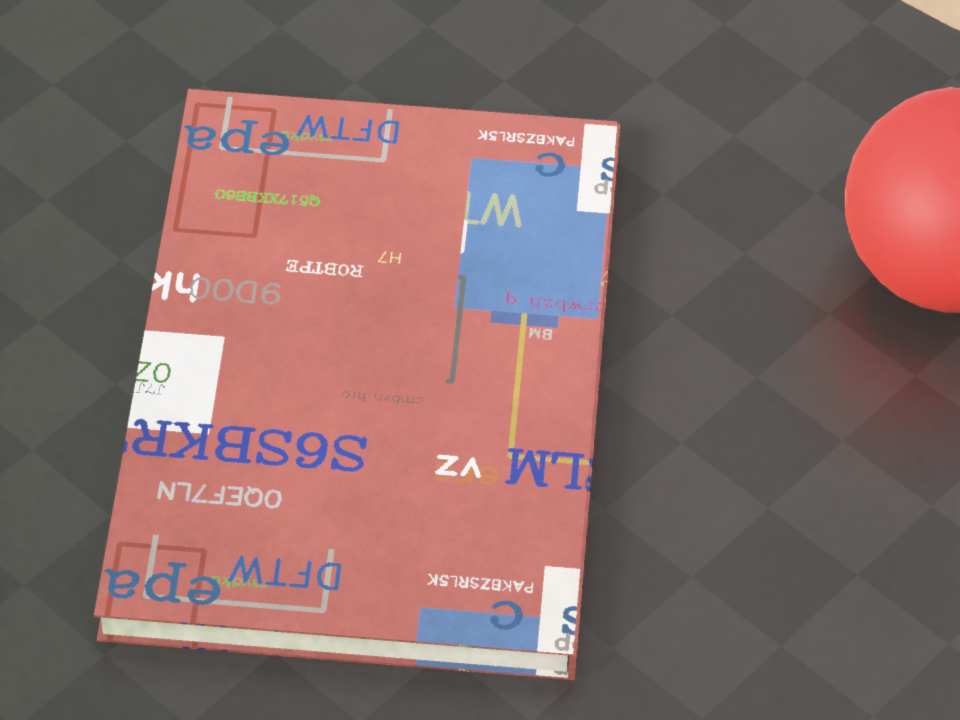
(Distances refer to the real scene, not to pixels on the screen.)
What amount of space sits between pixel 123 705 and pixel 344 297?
15.1cm

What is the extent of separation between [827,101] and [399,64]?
139mm

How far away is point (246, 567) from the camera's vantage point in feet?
3.45

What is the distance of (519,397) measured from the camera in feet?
3.58

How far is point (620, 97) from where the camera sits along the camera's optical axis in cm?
118.3

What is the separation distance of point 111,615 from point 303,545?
0.195 feet

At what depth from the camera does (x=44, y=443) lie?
1095 mm

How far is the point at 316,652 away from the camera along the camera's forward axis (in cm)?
105.0

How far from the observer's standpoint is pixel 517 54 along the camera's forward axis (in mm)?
1193

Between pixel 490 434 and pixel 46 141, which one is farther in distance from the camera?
pixel 46 141

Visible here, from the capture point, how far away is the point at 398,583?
1050mm

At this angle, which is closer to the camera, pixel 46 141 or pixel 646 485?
pixel 646 485

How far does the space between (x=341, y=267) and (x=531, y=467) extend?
94 millimetres

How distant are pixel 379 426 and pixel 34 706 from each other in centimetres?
13.3

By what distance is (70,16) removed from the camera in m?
1.20

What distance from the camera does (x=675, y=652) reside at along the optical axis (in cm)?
105.4

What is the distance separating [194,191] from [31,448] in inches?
3.98

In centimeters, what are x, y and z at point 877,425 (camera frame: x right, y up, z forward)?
(12.0, -2.0, 110.4)

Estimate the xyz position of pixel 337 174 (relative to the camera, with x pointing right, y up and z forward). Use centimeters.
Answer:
(-4.4, 5.8, 114.3)

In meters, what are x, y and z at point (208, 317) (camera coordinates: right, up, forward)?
(-0.082, 0.013, 1.108)
